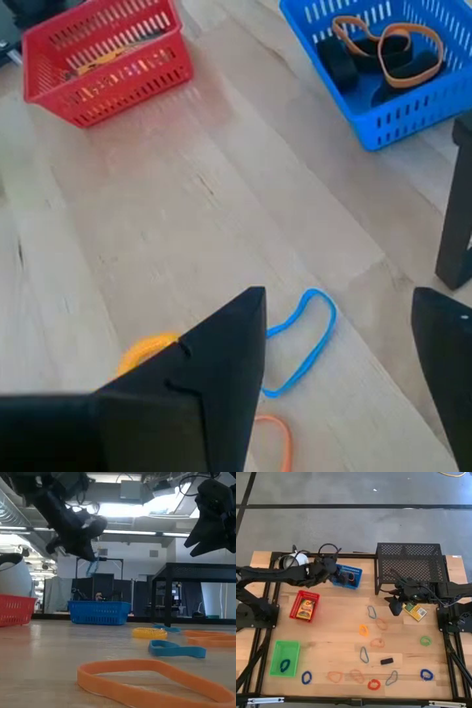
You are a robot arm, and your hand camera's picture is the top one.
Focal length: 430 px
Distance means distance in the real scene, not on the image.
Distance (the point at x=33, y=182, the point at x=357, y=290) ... 328 mm
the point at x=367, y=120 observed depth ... 271 mm
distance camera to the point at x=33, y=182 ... 438 mm
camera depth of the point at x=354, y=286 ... 272 mm
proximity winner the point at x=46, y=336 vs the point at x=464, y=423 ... the point at x=464, y=423
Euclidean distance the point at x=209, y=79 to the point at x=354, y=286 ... 257 mm
